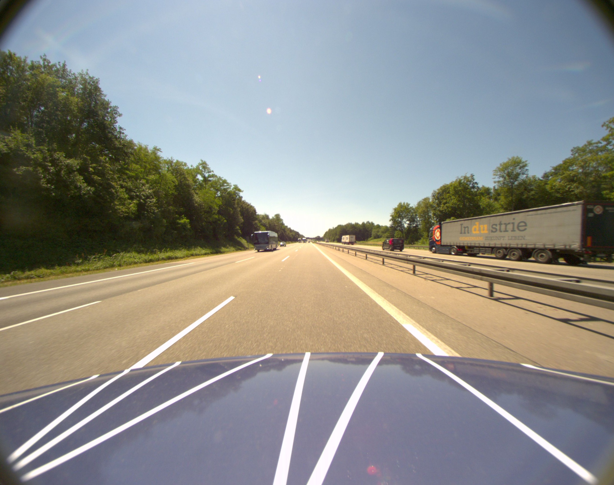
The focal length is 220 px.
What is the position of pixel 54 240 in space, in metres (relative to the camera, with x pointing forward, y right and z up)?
(15.90, -18.69, 0.31)

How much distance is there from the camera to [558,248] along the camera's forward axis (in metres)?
14.1

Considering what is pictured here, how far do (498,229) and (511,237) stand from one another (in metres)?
1.44

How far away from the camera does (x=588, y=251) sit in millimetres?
12758

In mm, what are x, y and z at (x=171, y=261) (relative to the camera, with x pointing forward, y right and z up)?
(21560, -13673, -1682)

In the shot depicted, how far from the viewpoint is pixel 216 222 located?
1644 inches

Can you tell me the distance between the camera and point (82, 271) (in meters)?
14.2

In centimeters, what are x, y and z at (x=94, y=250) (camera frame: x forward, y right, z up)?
(1739, -1723, -46)

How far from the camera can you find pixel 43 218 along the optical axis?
14.7 meters

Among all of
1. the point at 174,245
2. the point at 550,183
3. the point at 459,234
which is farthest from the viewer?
the point at 550,183

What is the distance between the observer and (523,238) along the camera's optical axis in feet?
54.1

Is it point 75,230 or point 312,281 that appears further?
point 75,230

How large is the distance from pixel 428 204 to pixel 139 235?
79140mm

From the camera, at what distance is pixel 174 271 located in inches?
541

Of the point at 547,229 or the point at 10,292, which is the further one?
the point at 547,229

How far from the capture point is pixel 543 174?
51943mm

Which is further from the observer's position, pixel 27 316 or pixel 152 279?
pixel 152 279

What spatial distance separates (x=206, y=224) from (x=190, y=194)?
526cm

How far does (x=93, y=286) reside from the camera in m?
9.17

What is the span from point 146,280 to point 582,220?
972 inches

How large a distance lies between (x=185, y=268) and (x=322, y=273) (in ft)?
32.9

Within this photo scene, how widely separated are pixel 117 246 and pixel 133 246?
1360 millimetres

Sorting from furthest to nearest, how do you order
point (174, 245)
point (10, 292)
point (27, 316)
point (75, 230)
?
point (174, 245)
point (75, 230)
point (10, 292)
point (27, 316)
